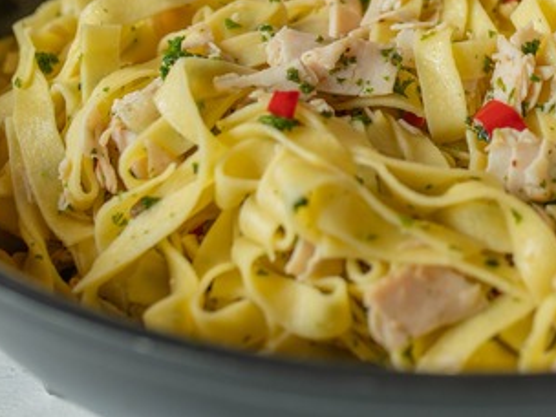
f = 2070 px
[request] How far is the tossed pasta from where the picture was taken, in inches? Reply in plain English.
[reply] The distance between the lens and the tossed pasta is 18.3 in.
